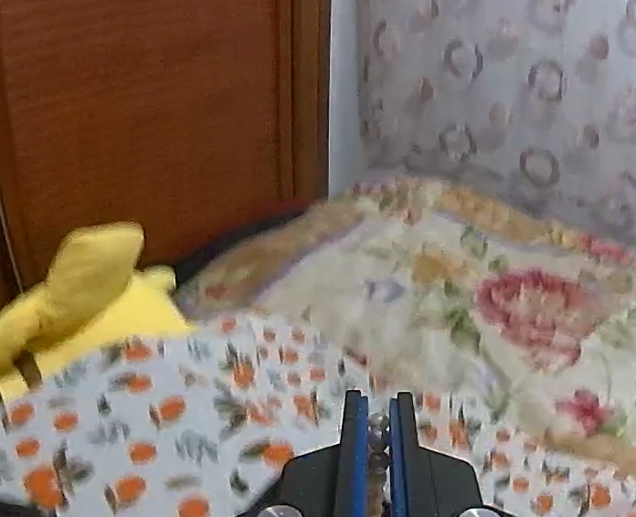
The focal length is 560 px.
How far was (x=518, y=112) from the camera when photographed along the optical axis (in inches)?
75.38

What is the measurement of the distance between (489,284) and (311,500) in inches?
42.65

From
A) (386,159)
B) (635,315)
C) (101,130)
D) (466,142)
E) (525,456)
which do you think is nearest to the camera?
(525,456)

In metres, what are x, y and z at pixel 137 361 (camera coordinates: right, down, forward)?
(-0.159, 0.088, 0.471)

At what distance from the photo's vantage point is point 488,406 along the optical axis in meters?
0.779

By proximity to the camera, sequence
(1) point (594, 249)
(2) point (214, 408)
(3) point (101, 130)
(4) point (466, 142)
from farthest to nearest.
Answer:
(4) point (466, 142) > (1) point (594, 249) > (3) point (101, 130) > (2) point (214, 408)

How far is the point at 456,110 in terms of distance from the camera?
2.057 metres

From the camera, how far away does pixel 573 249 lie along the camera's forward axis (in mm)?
1217

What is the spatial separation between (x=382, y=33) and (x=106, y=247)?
1.792m

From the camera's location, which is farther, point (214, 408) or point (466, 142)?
point (466, 142)

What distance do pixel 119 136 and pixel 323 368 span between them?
1.822 feet

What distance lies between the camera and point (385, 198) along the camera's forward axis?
1.354m

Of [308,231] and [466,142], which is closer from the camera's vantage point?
[308,231]

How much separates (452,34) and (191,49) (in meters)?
1.252

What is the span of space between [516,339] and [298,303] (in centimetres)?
39.1

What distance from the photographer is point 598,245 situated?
1227 mm

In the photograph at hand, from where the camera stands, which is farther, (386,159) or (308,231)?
(386,159)

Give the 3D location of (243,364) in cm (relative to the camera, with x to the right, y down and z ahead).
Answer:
(-8.6, 12.1, 63.5)

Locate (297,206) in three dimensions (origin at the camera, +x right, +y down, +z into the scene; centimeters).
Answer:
(-5.1, -12.6, 137.4)

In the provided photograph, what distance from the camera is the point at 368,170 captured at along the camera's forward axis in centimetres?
240.1

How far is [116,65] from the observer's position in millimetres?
894

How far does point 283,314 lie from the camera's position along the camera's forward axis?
3.126 ft

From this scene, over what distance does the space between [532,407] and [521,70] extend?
1451 millimetres
